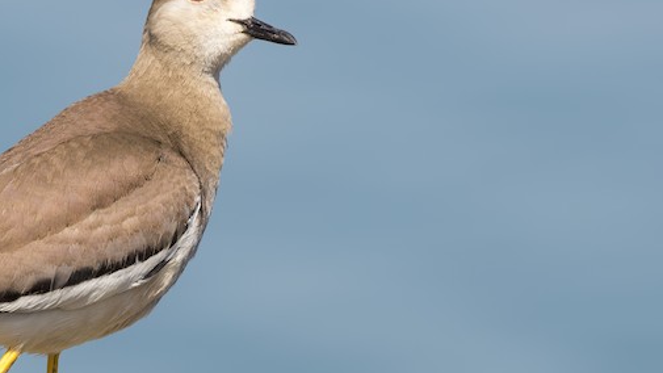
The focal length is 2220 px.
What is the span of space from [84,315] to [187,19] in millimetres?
2329

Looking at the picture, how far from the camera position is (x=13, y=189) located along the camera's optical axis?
13785 millimetres

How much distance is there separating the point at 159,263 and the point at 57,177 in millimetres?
833

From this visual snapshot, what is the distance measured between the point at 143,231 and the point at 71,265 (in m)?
0.55

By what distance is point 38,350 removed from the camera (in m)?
14.0

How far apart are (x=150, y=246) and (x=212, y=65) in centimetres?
173

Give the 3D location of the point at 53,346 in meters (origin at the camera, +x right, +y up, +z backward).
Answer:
(-1.76, -1.01, -13.98)

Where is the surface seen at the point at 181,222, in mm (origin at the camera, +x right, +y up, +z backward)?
(-951, -229, -14113)

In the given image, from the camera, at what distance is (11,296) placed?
1330 centimetres

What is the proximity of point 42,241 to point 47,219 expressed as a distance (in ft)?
0.52

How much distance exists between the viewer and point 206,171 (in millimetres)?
14751

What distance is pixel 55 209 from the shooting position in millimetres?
13665

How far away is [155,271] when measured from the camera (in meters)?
14.0

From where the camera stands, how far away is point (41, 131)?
1453cm

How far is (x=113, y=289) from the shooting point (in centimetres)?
1371

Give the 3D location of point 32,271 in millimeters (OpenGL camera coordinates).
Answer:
(-1808, -511, -13393)

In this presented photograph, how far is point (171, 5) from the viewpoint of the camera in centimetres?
1502

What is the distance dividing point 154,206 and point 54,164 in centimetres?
68
